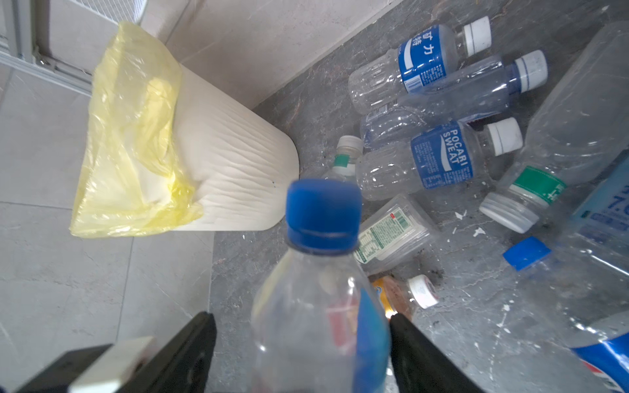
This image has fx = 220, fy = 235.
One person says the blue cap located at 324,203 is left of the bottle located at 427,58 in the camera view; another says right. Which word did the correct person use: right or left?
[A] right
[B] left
B

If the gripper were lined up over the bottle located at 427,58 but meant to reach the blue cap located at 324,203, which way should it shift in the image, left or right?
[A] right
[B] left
B

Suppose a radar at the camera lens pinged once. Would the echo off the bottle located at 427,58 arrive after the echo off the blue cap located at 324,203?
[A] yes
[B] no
A

